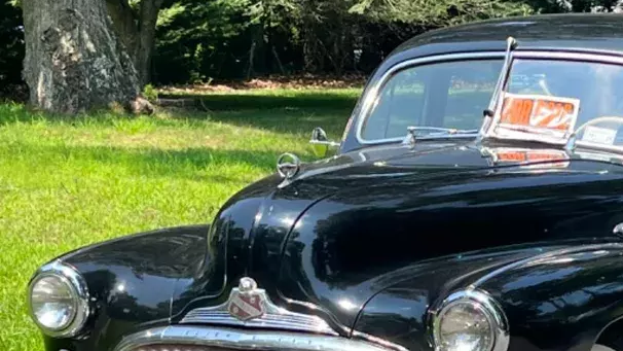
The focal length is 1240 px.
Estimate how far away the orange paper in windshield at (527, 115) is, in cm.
500.4
